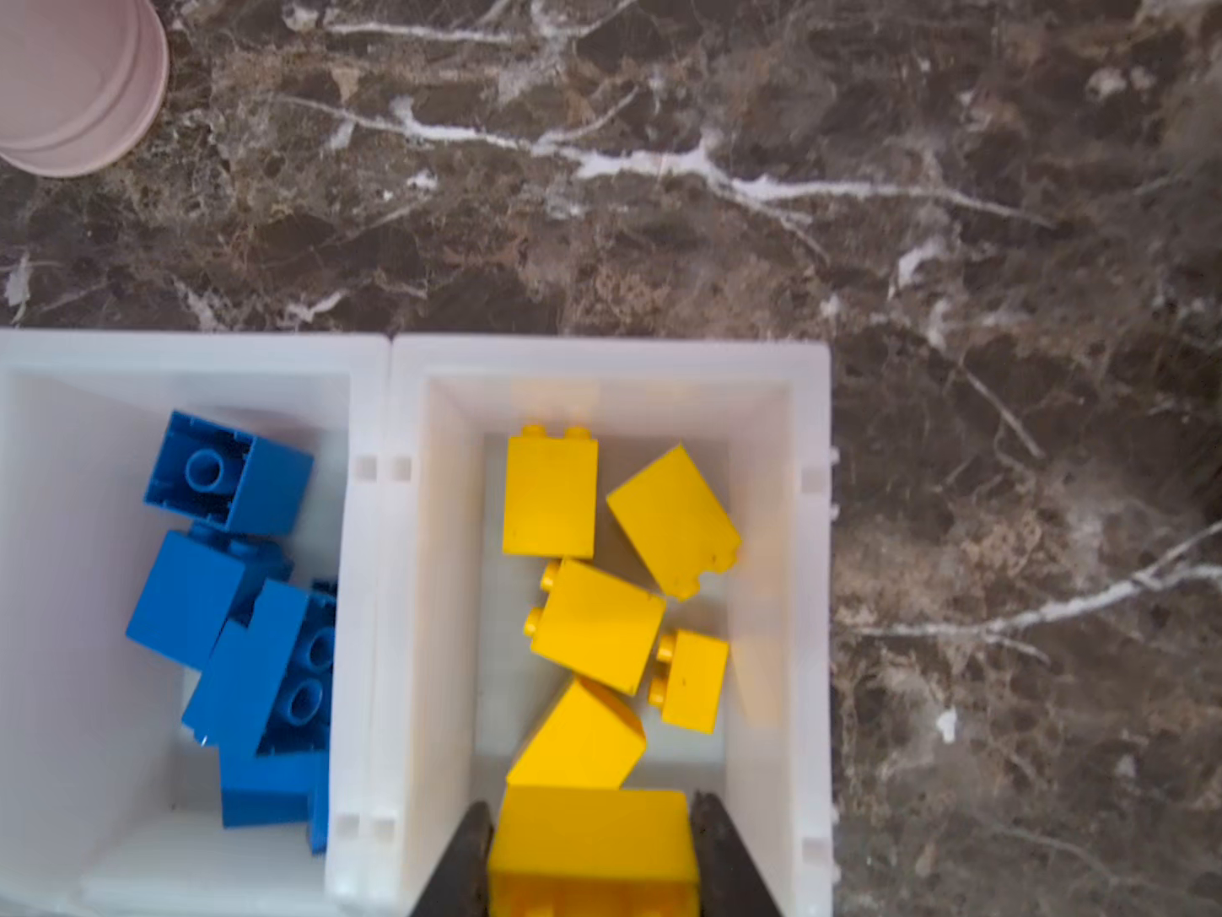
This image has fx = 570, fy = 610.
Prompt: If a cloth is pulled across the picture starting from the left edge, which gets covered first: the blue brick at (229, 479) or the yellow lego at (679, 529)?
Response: The blue brick

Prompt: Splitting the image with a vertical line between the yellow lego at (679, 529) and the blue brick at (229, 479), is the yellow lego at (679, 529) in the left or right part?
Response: Right

